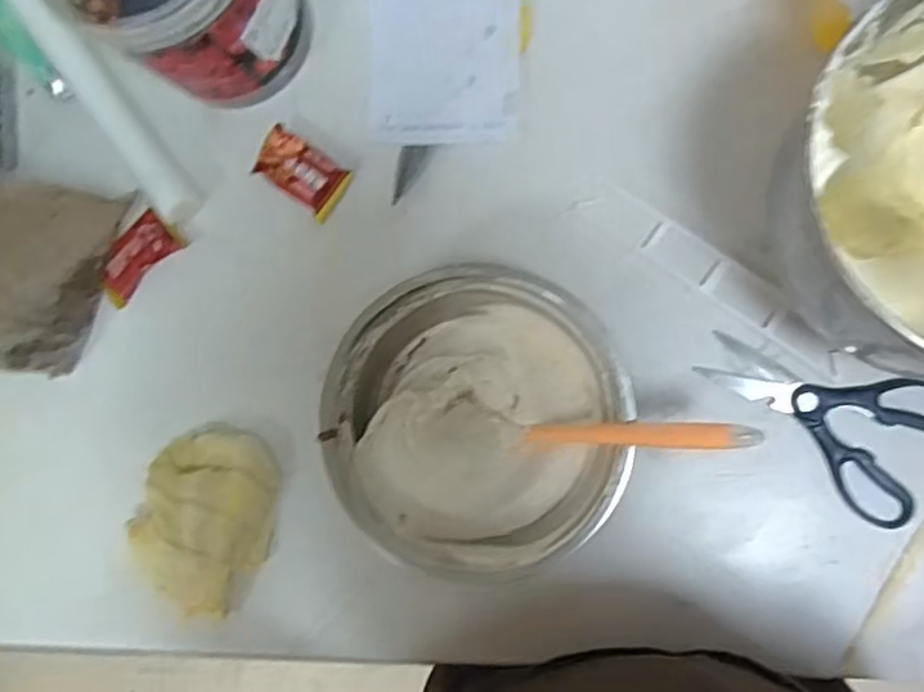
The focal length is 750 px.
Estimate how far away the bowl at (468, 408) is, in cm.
58.6
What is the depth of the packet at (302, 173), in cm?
65.2
